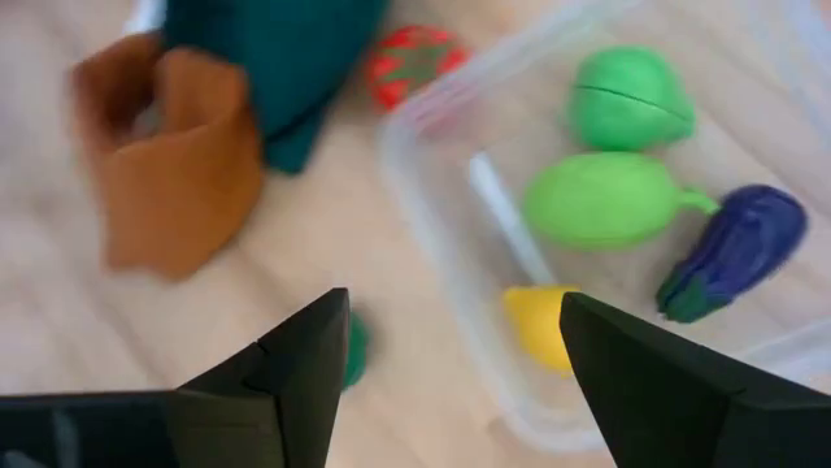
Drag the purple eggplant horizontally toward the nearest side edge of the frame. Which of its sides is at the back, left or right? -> Left.
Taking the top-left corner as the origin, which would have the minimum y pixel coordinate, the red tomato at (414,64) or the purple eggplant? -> The red tomato.
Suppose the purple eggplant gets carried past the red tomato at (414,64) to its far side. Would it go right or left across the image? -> Left.
